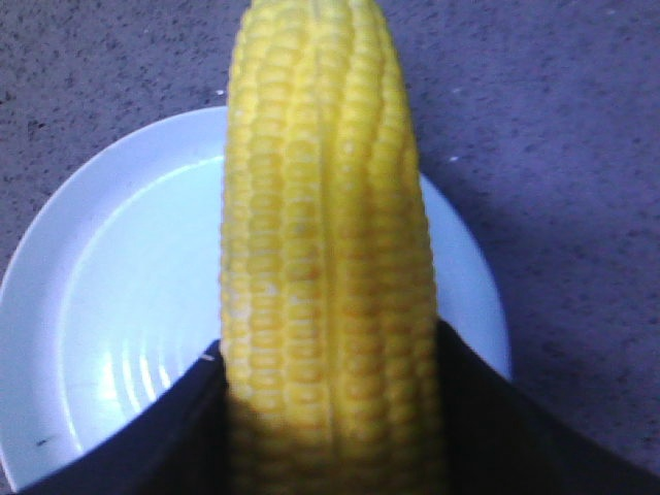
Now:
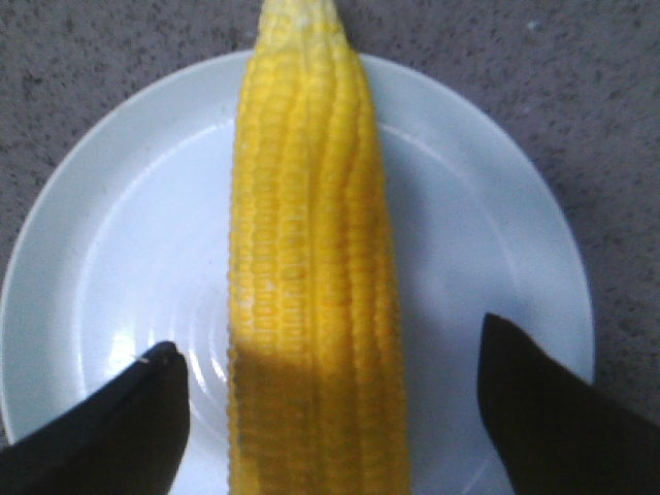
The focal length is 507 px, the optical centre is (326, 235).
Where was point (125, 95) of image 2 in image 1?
[114, 138]
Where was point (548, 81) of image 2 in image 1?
[472, 136]
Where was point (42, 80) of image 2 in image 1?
[45, 125]
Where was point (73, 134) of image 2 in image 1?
[68, 169]
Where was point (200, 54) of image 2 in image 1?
[178, 107]
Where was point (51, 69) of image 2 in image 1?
[52, 116]
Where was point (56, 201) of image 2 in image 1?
[47, 225]
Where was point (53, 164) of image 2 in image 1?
[48, 193]
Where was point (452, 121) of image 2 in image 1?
hidden
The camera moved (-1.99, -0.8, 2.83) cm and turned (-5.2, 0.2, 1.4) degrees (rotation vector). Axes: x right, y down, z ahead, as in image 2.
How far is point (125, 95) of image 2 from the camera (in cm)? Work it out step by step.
In image 1: (114, 138)
Lens distortion: small
Without the rotation = (114, 138) rotated by (5.2, -0.2, -1.4) degrees = (104, 95)
Shift in x = 104 − 125 = -21 px
Pixels from centre = 104 − 326 = -222 px
Depth = (focal length × move right − pixels from centre × move ahead) ÷ shift = (507 × (-1.99) − (-222) × 2.83) ÷ (-21) = (-1008.93 − (-628.26)) ÷ (-21) = -380.67 ÷ (-21) = 18.1 cm
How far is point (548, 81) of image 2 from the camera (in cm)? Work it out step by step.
In image 1: (472, 136)
Lens distortion: small
Without the rotation = (472, 136) rotated by (5.2, -0.2, -1.4) degrees = (470, 84)
Shift in x = 470 − 548 = -78 px
Pixels from centre = 470 − 326 = 144 px
Depth = (focal length × move right − pixels from centre × move ahead) ÷ shift = (507 × (-1.99) − 144 × 2.83) ÷ (-78) = (-1008.93 − 407.52) ÷ (-78) = -1416.45 ÷ (-78) = 18.2 cm
